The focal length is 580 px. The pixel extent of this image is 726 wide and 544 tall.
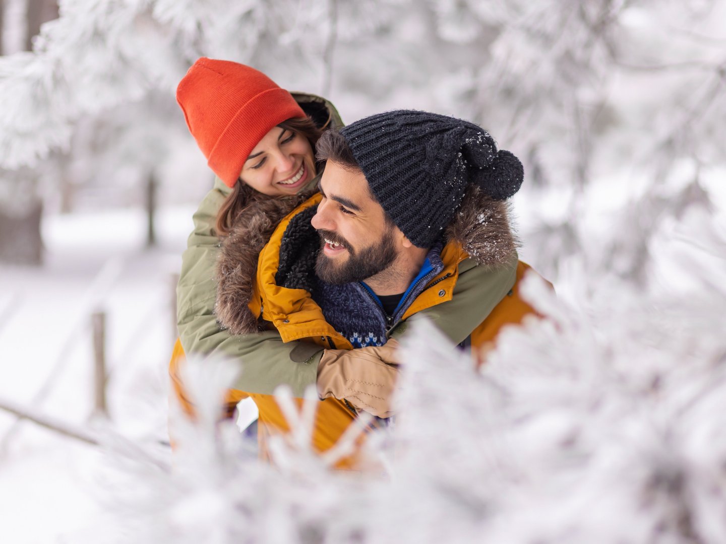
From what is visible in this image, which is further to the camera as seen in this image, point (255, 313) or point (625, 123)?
point (625, 123)

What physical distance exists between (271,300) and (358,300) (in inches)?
10.8

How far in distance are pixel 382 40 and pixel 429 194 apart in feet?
27.4

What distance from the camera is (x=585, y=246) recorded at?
300cm

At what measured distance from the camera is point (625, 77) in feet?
38.1

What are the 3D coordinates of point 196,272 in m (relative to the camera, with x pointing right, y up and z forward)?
(-0.49, 0.00, 1.71)

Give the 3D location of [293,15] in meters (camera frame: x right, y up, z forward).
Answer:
(-0.29, 1.06, 2.38)

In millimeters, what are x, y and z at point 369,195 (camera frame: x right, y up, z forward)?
(17, 208, 1567)

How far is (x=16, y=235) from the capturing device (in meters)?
9.26

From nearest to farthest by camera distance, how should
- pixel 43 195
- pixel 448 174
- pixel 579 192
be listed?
pixel 448 174 → pixel 579 192 → pixel 43 195

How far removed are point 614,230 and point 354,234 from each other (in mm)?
1822

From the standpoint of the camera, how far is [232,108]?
1.85m

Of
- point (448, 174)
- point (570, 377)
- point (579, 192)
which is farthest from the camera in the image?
point (579, 192)

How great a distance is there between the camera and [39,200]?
888 cm

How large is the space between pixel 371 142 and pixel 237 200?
57cm

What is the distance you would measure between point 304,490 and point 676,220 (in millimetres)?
2509

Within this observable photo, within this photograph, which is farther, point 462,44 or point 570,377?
point 462,44

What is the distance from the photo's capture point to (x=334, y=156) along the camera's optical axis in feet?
5.16

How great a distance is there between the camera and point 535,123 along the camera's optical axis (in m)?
2.73

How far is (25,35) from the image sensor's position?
7262 mm

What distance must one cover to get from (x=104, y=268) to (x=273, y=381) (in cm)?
979

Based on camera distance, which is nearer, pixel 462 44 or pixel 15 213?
pixel 15 213

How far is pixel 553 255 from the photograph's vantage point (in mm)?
2785
